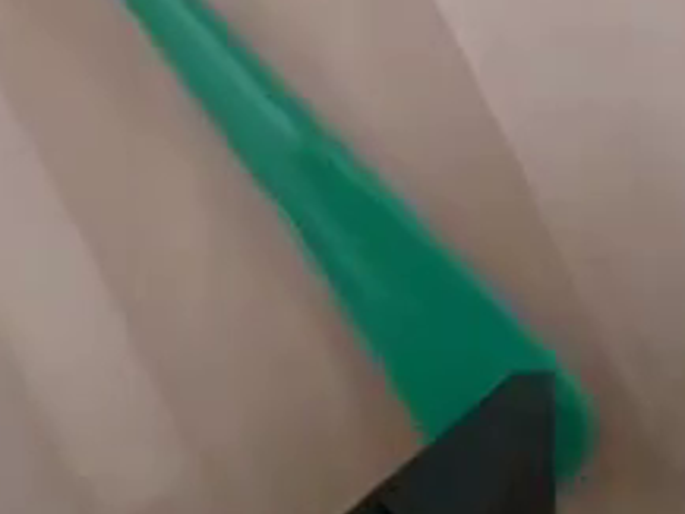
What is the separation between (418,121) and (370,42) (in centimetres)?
1.1

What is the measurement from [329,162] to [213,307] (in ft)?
0.071

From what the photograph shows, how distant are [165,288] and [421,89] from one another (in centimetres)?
3.7

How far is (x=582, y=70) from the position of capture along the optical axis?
117mm

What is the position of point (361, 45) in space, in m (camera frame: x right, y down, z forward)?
(0.003, -0.025, 0.122)

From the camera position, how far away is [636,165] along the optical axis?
0.381 ft

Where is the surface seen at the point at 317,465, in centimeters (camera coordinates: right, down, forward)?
(-0.2, 2.4, 12.2)

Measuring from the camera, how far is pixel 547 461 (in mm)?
89

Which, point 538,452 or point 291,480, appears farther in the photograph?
point 291,480

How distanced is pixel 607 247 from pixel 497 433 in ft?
0.125

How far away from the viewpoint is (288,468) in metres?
0.122

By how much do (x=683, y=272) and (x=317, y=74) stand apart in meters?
0.049

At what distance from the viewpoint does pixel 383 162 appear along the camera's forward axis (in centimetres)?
12.1

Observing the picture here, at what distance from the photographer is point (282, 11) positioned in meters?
0.123

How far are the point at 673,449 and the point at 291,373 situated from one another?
0.045m

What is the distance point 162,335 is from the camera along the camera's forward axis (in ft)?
0.410

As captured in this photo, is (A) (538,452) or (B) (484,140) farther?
(B) (484,140)

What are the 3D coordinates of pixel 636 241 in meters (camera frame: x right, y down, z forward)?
(0.034, -0.002, 0.116)

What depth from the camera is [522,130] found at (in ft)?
0.388

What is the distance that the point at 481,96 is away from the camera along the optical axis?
0.119m
